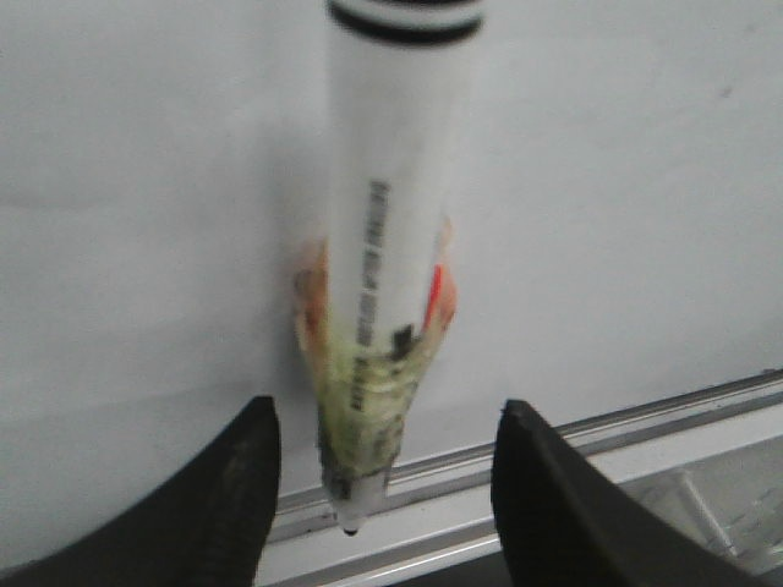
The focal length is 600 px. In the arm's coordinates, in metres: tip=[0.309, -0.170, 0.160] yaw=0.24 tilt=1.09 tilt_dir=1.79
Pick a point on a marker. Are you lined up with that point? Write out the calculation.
Marker: at (376, 294)
Spot straight below the gripper: (390, 440)
Offset right in the picture ≈ -0.006 m
Offset up in the picture ≈ 0.000 m
Picture right, in the arm's axes = (cos(yaw), sin(yaw)) = (cos(0.24), sin(0.24)) = (0.971, 0.238)
Picture up, in the arm's axes = (-sin(yaw), cos(yaw)) = (-0.238, 0.971)
Move = offset right * picture right + offset up * picture up = -0.006 * (0.971, 0.238) + 0.000 * (-0.238, 0.971) = (-0.006, -0.001) m
Target = tip + move = (0.309, -0.170) + (-0.006, -0.001) = (0.303, -0.171) m
Length of the move = sqrt((-0.006)^2 + (-0.001)^2) = 0.006 m
Lined up (within 0.02 m)? 0.006 < 0.02, so yes
